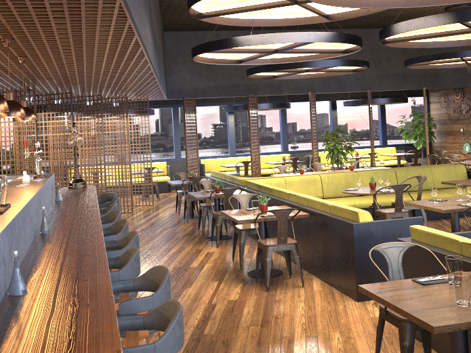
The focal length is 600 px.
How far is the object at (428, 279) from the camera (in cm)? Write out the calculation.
Opposite edges: (413, 281), (447, 277)
Real span ≈ 23.0 cm
Span in the image = √((447 - 413)² + (281 - 277)²) = 34 px
Distance = focal length × real span / span in the image = 600 × 23.0 / 34 = 405.9 cm
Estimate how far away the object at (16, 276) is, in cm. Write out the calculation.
Opposite edges: (14, 251), (24, 295)
Real span ≈ 21.5 cm
Span in the image = √((24 - 14)² + (295 - 251)²) = 45 px
Distance = focal length × real span / span in the image = 600 × 21.5 / 45 = 286.7 cm
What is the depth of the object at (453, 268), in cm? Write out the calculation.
Opposite edges: (449, 255), (452, 284)
Real span ≈ 18.9 cm
Span in the image = √((452 - 449)² + (284 - 255)²) = 29 px
Distance = focal length × real span / span in the image = 600 × 18.9 / 29 = 391.0 cm
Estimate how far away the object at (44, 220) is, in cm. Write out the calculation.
Opposite edges: (44, 206), (44, 234)
Real span ≈ 22.1 cm
Span in the image = 234 - 206 = 28 px
Distance = focal length × real span / span in the image = 600 × 22.1 / 28 = 473.6 cm
